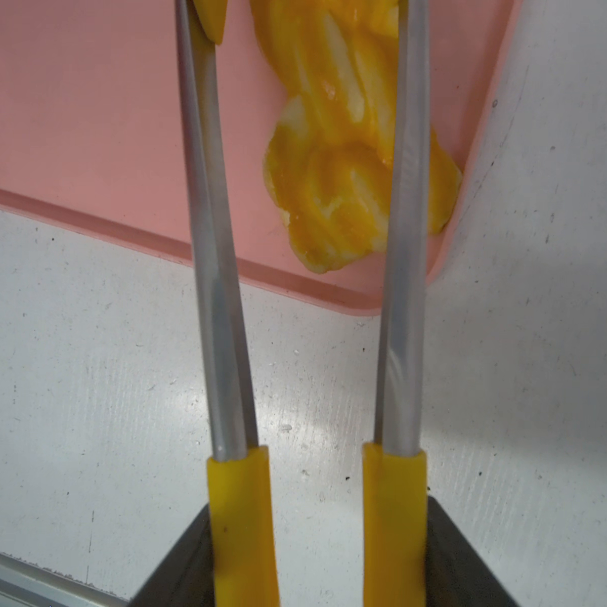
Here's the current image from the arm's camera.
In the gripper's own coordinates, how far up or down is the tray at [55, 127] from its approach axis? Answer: Up by 9.0 cm.
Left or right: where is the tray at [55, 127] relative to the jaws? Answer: Left.
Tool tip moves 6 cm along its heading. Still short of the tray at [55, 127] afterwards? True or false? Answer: True.
